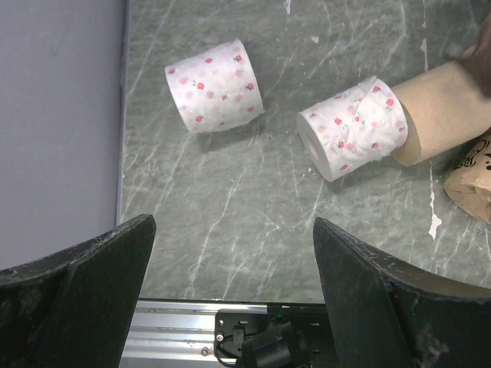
**If this image were projected onto a thin translucent screen, which side of the bare tan roll near [447, 111] would the white patterned roll near [213, 88] seem to be on, left or right, to someone standing beside the projector?**
Left

**If you walked around to the far side and faced the camera, would the white patterned roll near [213, 88] be on your right or left relative to the bare tan roll near [447, 111]?**
Right

